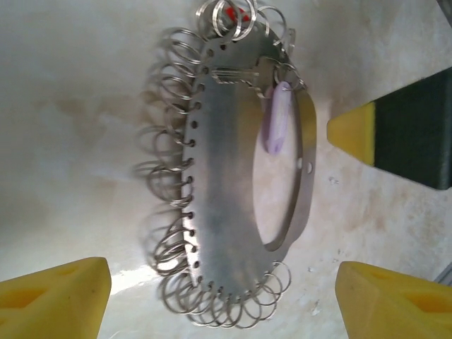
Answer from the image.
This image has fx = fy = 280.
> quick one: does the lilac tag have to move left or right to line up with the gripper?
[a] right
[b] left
b
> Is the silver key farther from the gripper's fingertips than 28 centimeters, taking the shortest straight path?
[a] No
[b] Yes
a
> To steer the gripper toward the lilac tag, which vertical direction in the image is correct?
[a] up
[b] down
a
